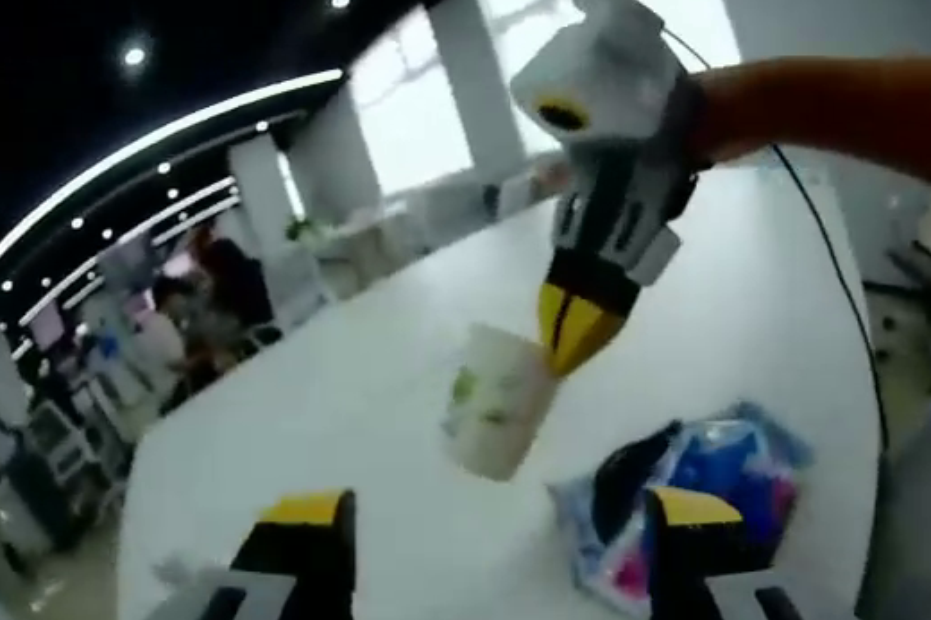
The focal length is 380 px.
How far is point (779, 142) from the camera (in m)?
0.156
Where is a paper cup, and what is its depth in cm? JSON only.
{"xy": [503, 387], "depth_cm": 20.2}
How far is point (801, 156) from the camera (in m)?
1.398
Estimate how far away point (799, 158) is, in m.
1.411
